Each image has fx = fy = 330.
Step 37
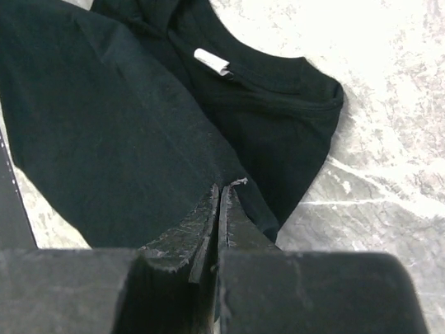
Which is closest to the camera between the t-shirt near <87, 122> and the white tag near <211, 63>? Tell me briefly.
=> Closer: the white tag
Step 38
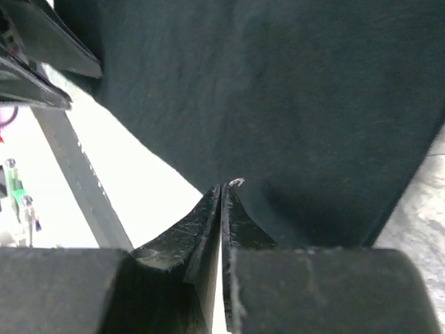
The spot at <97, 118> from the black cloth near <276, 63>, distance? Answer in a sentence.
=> The distance is about 0.27 meters.
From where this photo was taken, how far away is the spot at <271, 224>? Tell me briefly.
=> Close to 0.19 meters.
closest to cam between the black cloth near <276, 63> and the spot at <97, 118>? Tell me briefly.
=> The black cloth near <276, 63>, it seems.
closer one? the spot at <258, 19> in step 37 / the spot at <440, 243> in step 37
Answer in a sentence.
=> Pretty sure it's the spot at <440, 243> in step 37.
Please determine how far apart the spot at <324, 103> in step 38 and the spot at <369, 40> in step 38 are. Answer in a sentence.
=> They're about 0.03 meters apart.
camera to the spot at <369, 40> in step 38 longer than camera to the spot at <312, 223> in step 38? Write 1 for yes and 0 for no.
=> 0
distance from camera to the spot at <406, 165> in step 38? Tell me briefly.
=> 0.13 meters from the camera.
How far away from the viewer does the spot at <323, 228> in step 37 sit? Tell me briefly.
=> Roughly 0.25 meters.
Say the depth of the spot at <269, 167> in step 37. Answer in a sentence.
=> The spot at <269, 167> in step 37 sits about 0.26 meters away.
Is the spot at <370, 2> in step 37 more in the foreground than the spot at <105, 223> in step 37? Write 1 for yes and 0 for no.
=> 1
